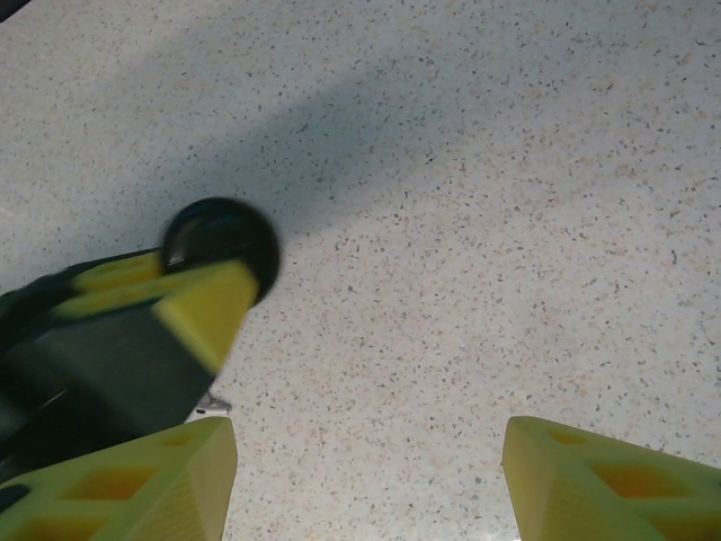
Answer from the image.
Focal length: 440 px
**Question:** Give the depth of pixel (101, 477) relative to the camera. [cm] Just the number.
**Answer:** 7.1

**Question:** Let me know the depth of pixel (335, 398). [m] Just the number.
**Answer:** 0.303

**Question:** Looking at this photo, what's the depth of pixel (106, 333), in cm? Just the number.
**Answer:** 13.9

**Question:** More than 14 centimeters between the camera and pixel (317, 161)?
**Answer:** yes

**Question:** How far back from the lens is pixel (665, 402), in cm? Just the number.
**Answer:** 23.4

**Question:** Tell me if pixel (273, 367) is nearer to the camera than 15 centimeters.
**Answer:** no

